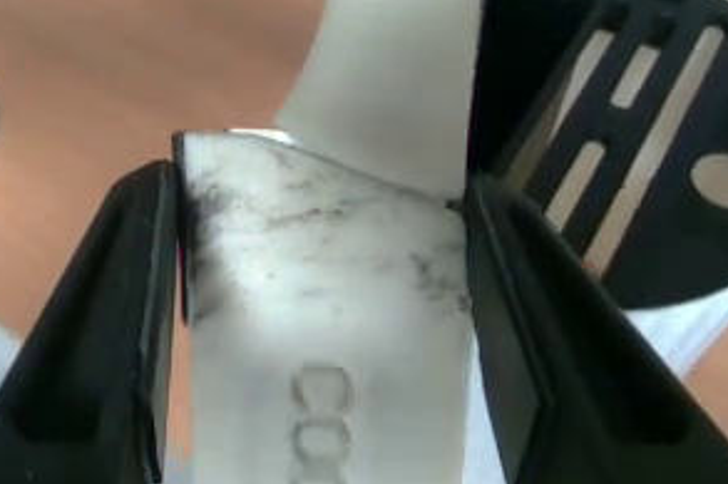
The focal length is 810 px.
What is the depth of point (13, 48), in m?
0.598
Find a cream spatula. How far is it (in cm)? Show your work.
Pixel: (326, 269)
Edges: (194, 225), (465, 238)
Size in pixels = √((465 − 194)² + (238 − 225)²) = 271 px
True size ≈ 3.9 cm
Distance = focal length × true size / size in pixels = 810 × 3.9 / 271 = 11.7 cm
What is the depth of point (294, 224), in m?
0.118
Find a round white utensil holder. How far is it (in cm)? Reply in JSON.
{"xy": [687, 142], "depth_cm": 22.7}
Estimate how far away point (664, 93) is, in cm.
23.6
